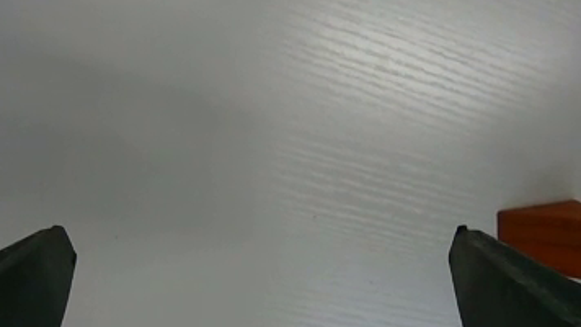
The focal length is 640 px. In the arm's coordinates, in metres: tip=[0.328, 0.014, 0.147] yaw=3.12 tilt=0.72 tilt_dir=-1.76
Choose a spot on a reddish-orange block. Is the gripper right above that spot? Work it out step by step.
Reddish-orange block: pixel (568, 236)
Spot straight below the gripper: (226, 152)
Error right in the image ≈ 0.156 m
Error up in the image ≈ -0.041 m
Image right, in the arm's axes = (cos(yaw), sin(yaw)) = (cos(3.12), sin(3.12)) = (-1.000, 0.022)
Image up, in the arm's axes = (-sin(yaw), cos(yaw)) = (-0.022, -1.000)
Move = error right × image right + error up × image up = 0.156 × (-1.000, 0.022) + (-0.041) × (-0.022, -1.000) = (-0.155, 0.044) m
New position = tip + move = (0.328, 0.014) + (-0.155, 0.044) = (0.173, 0.058) m
Length of the move = √((-0.155)² + 0.044²) = 0.161 m
Lined up (within 0.02 m)? 0.161 ≥ 0.02, so no
